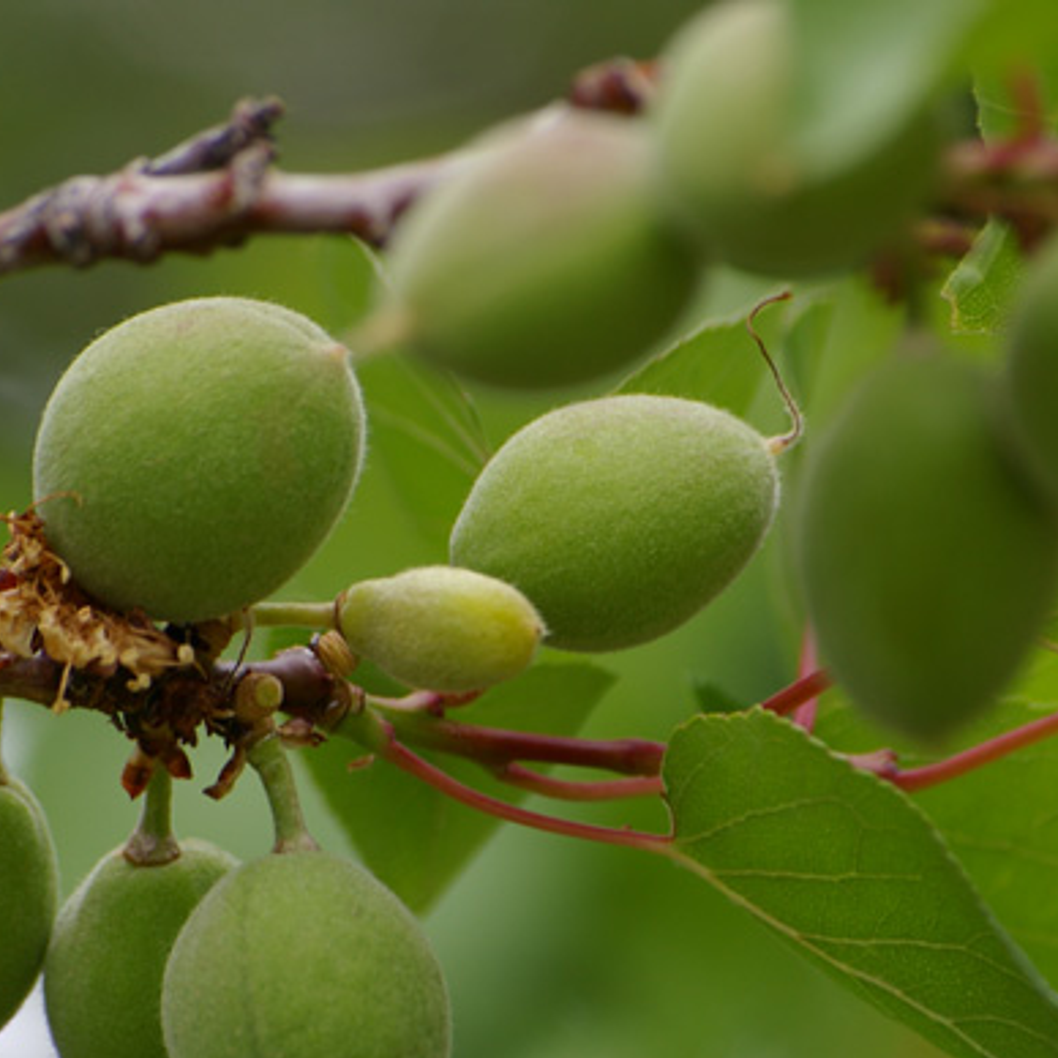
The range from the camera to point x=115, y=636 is 23.3 cm.
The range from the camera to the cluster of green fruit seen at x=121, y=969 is 23.9 cm.
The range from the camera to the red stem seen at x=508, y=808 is 25.9 cm.
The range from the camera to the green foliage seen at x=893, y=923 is 23.1 cm.
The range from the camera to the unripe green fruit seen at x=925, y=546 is 17.8 cm.
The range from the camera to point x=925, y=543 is 17.8 cm.
